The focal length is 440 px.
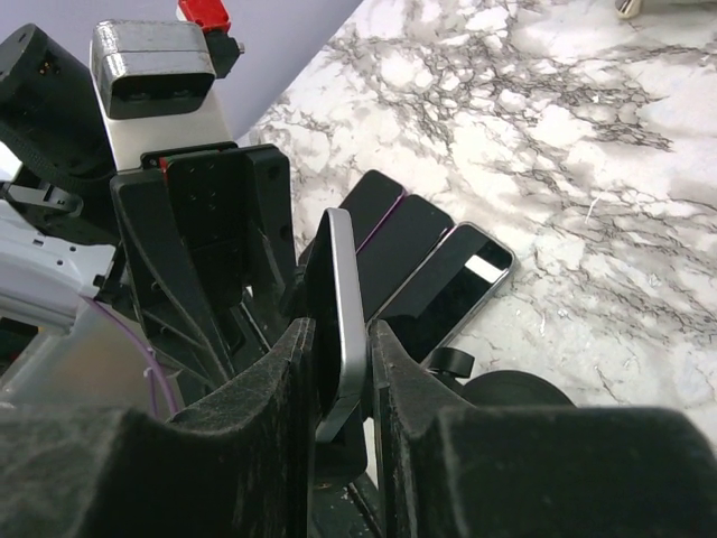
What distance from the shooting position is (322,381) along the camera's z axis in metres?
0.139

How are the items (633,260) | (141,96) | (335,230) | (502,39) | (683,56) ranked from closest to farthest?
(335,230), (141,96), (633,260), (683,56), (502,39)

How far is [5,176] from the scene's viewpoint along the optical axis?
0.965 ft

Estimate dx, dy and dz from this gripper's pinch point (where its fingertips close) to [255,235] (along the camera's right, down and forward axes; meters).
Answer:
(-0.051, -0.039, 0.085)

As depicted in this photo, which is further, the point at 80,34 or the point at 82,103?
the point at 80,34

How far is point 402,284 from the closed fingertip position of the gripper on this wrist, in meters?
0.290

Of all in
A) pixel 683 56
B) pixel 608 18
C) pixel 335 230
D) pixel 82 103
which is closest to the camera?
pixel 335 230

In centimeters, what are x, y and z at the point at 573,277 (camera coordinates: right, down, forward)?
(17.4, 0.4, 36.0)

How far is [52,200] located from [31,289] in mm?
573

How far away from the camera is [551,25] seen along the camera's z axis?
0.481 metres

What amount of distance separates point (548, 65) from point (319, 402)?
46.7 cm

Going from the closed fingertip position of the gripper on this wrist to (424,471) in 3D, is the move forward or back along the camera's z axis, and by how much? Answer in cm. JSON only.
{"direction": "back", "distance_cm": 10.1}

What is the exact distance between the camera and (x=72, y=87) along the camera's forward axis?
9.01 inches

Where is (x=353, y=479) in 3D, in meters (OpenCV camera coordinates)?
(-0.003, 0.074, 0.157)

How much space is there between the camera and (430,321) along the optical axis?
401mm

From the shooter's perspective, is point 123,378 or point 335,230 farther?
point 123,378

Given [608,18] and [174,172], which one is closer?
[174,172]

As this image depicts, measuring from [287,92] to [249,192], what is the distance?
0.553 meters

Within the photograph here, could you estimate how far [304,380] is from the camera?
104 millimetres

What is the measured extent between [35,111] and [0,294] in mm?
651

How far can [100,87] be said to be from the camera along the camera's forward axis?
0.181 m

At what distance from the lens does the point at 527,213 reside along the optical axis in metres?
0.405

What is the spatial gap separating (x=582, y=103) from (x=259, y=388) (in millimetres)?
449

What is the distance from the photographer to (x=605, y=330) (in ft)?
1.087

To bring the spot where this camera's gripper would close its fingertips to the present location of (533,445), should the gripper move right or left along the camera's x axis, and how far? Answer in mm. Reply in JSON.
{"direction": "right", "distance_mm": 18}

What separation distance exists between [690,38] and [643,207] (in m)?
0.175

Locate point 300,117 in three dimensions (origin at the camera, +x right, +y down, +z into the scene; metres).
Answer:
(-0.093, -0.235, 0.665)
